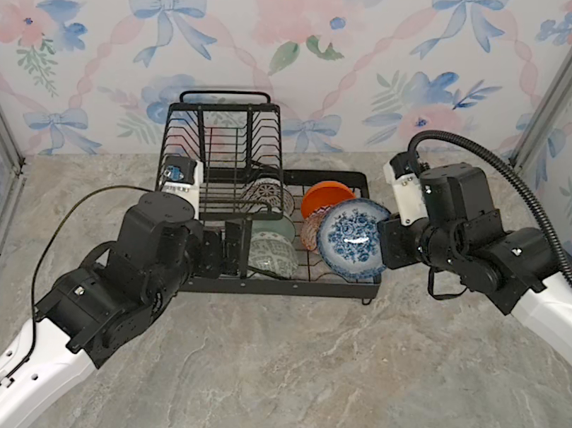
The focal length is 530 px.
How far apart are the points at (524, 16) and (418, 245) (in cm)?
63.0
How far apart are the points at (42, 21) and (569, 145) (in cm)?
109.3
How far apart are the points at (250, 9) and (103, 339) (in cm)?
72.7
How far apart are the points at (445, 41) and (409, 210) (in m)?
0.529
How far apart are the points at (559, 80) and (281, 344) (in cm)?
78.4
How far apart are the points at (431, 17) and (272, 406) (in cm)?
76.9
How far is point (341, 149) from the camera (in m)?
1.250
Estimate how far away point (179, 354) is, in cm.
93.1
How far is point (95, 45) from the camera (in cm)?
104.3
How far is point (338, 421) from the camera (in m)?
0.859
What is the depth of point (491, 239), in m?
0.575
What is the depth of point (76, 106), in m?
1.151
